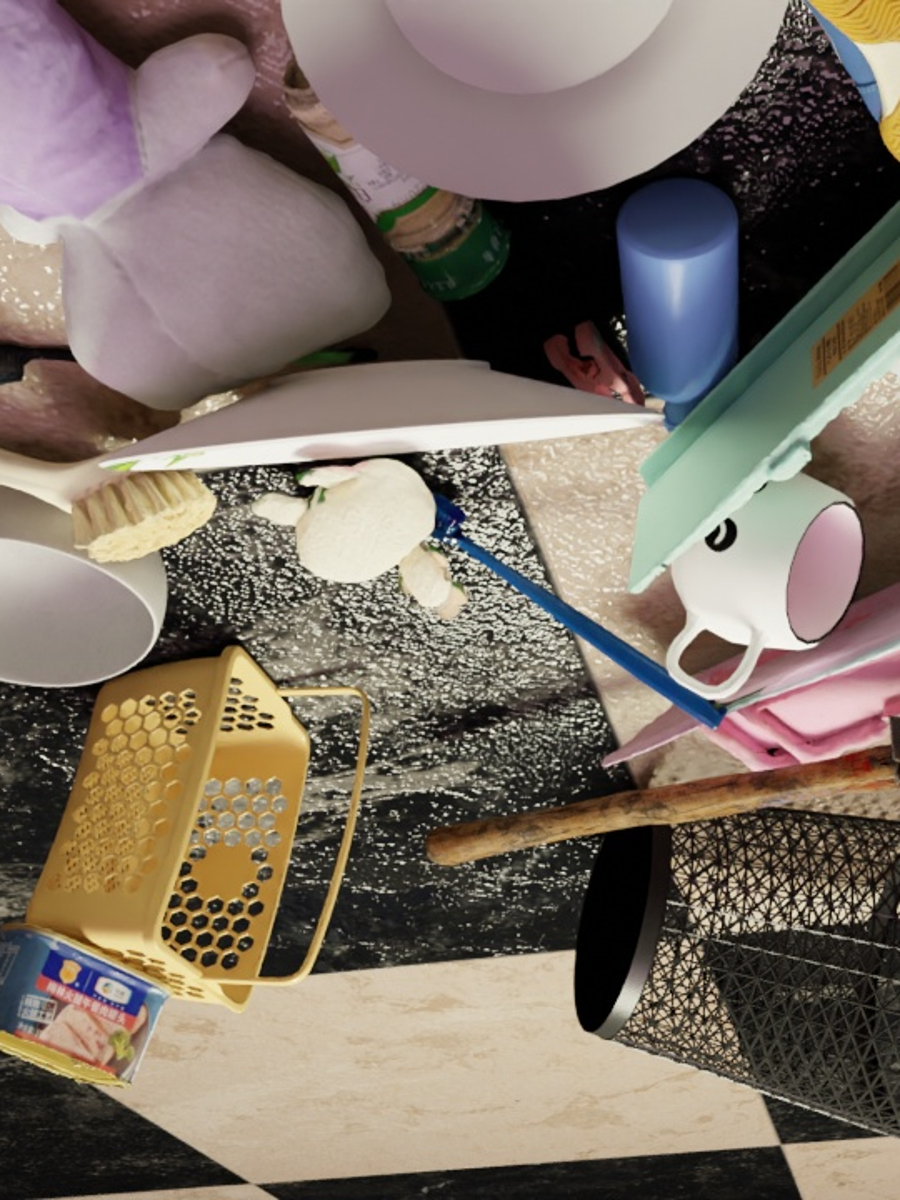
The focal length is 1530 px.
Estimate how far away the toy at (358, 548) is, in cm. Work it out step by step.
Opposite edges: (249, 508), (451, 574)
True size ≈ 10.5 cm
Apparent size = √((451 - 249)² + (574 - 508)²) = 213 px
Distance = focal length × true size / apparent size = 1530 × 10.5 / 213 = 75.4 cm
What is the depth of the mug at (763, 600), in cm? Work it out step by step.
Opposite edges: (664, 668), (855, 511)
True size ≈ 12.0 cm
Apparent size = √((855 - 664)² + (668 - 511)²) = 247 px
Distance = focal length × true size / apparent size = 1530 × 12.0 / 247 = 74.3 cm
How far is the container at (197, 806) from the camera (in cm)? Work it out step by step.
Opposite edges: (243, 649), (137, 972)
True size ≈ 19.8 cm
Apparent size = √((243 - 137)² + (972 - 649)²) = 340 px
Distance = focal length × true size / apparent size = 1530 × 19.8 / 340 = 89.1 cm
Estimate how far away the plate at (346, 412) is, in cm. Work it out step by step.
Opposite edges: (99, 462), (660, 416)
True size ≈ 23.2 cm
Apparent size = √((660 - 99)² + (462 - 416)²) = 563 px
Distance = focal length × true size / apparent size = 1530 × 23.2 / 563 = 63.0 cm
